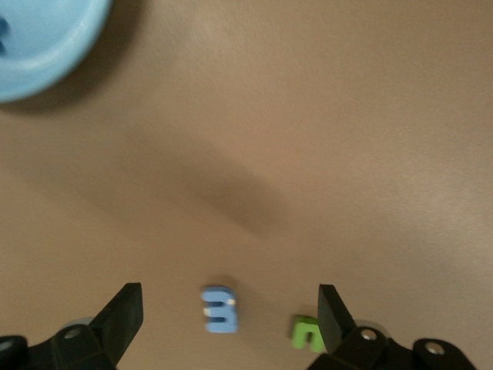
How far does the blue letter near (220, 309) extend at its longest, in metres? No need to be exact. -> 0.04 m
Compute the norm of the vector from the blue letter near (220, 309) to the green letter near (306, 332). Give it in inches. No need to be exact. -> 3 in
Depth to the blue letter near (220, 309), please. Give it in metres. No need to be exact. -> 0.23 m
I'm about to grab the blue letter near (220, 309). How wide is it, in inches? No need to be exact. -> 1 in
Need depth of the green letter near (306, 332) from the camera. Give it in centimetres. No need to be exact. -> 23 cm
